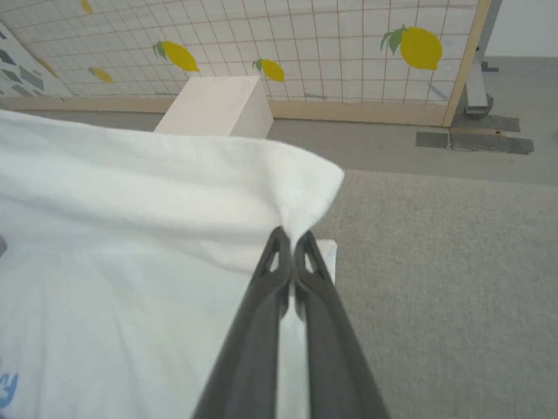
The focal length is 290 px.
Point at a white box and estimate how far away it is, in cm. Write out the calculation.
Position in the image: (220, 106)
Edge pixels: (173, 103), (269, 107)
Apparent size = sqrt((269 - 173)^2 + (107 - 103)^2) = 96 px
Physical size: about 26.0 cm
Distance from the camera = focal length * physical size / apparent size = 290 * 26.0 / 96 = 78.5 cm
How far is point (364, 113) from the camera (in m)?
0.75
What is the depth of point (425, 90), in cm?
64.0
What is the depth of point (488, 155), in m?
0.64
